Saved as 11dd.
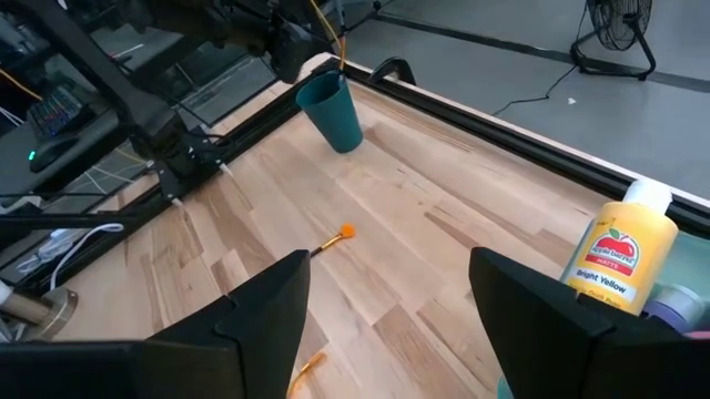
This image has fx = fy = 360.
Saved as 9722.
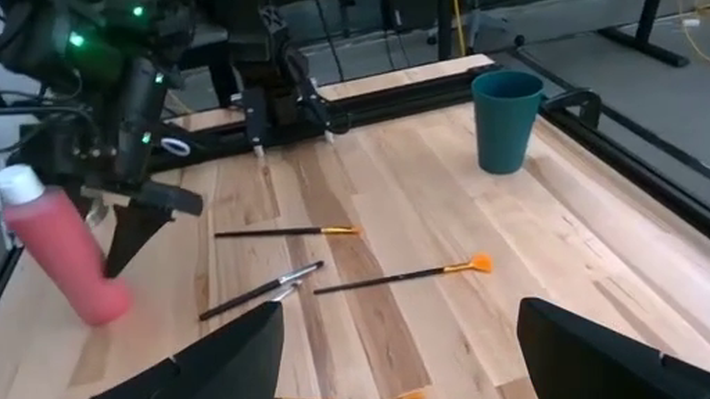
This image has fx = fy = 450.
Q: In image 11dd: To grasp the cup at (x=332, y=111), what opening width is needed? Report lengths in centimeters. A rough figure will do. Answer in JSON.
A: {"answer_cm": 7}
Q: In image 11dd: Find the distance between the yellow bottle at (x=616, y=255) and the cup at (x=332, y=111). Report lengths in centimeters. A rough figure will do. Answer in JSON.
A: {"answer_cm": 39}
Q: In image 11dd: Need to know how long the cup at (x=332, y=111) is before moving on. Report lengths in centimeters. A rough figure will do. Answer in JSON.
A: {"answer_cm": 13}
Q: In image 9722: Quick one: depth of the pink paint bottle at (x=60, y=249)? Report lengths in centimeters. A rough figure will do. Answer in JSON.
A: {"answer_cm": 39}
